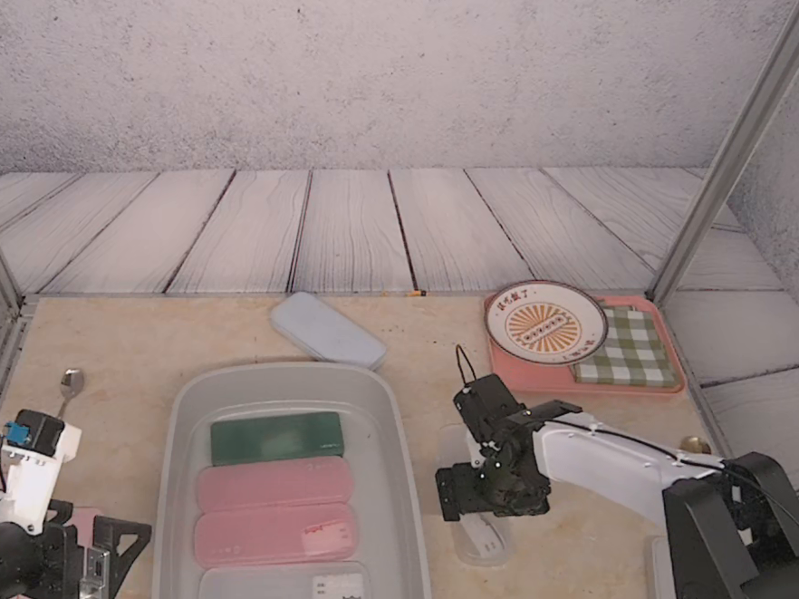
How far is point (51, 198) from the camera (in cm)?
111.2
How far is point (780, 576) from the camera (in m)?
0.489
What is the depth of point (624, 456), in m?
0.589
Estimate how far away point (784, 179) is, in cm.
96.0
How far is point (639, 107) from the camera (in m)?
0.999
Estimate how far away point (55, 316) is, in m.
1.220
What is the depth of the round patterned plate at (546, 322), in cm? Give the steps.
Actual size ≈ 20.6 cm
Edge pixels: (483, 322), (610, 322)
Size in the image = 610 - 483 = 127 px
Focal length ≈ 680 px
Distance = focal length * actual size / size in the image = 680 * 20.6 / 127 = 110.3 cm
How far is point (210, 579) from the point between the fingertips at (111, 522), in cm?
29.3
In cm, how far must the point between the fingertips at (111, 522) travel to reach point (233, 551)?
29.8
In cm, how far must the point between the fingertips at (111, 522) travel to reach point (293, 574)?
32.8
